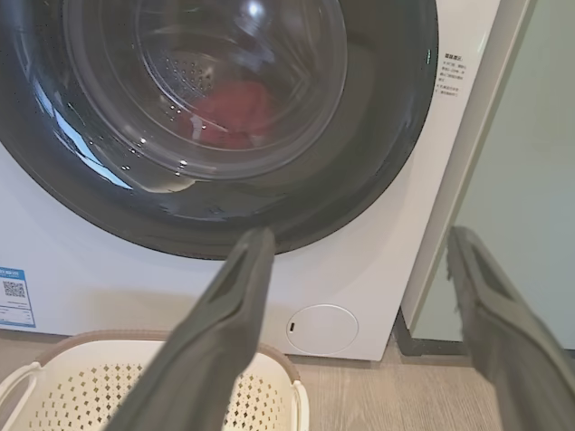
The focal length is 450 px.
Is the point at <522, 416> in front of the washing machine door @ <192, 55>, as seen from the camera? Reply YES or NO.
YES
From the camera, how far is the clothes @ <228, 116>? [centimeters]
56.3 cm
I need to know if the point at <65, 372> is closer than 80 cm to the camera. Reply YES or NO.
YES
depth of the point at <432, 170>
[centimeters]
55.9 cm
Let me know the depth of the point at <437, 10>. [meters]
0.454 m
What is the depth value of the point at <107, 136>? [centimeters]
57.5 cm
